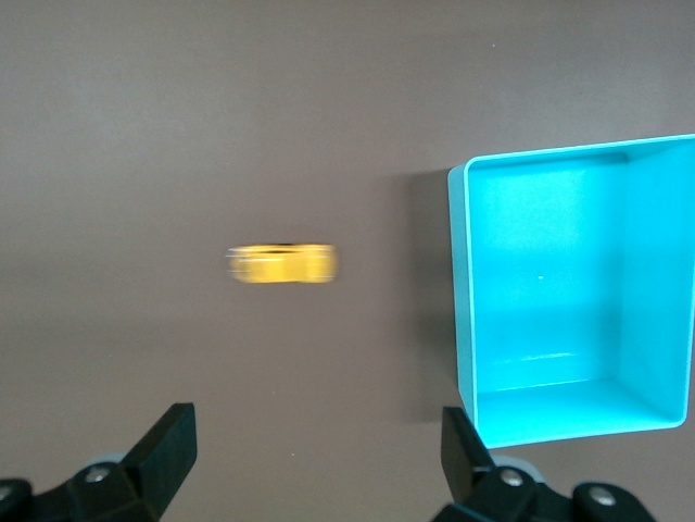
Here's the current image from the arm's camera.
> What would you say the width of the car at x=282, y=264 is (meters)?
That'd be about 0.049 meters.
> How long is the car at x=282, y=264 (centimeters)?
About 13.2 centimeters, I think.
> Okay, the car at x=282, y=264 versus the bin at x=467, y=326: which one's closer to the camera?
It's the bin.
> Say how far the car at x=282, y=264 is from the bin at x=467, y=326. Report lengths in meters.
My estimate is 0.230 meters.
